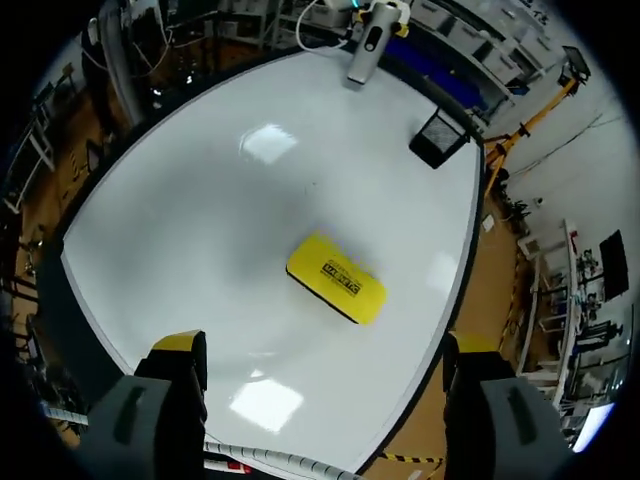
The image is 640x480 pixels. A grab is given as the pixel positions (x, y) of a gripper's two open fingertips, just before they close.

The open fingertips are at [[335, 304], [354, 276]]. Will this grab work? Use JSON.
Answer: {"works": false, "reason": "too_narrow"}

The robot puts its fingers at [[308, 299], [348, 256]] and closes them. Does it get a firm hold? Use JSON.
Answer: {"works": true}

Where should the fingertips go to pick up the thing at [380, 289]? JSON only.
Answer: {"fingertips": [[316, 308], [353, 258]]}

